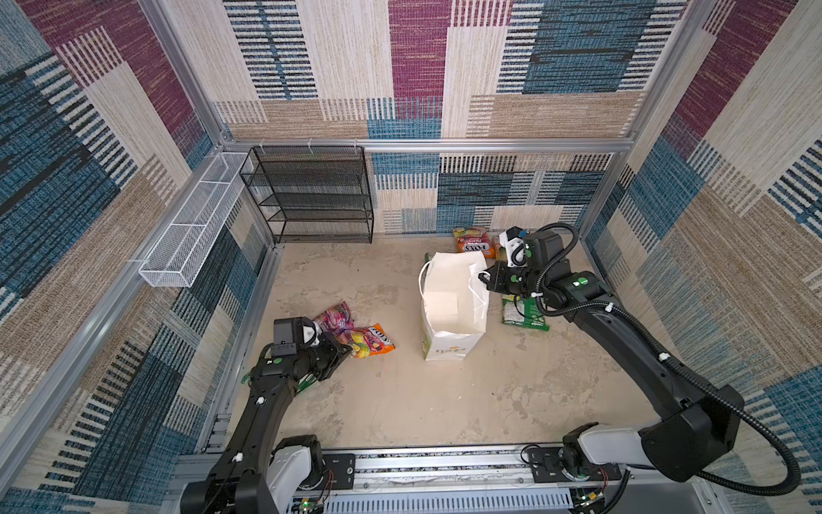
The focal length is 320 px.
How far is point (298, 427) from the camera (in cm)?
81.2
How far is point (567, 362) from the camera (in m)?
0.922
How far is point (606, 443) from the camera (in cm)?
58.6
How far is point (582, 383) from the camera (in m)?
0.885
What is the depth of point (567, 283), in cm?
55.0
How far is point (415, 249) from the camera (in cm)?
121.1
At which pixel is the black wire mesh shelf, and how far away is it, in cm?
(308, 195), 113.5 cm
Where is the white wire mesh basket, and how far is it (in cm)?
(167, 263), 70.2 cm
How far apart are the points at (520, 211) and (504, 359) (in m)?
0.575
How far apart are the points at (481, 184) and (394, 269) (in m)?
0.423
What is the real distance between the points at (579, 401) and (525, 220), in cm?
66.7
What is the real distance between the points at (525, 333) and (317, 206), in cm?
82.5
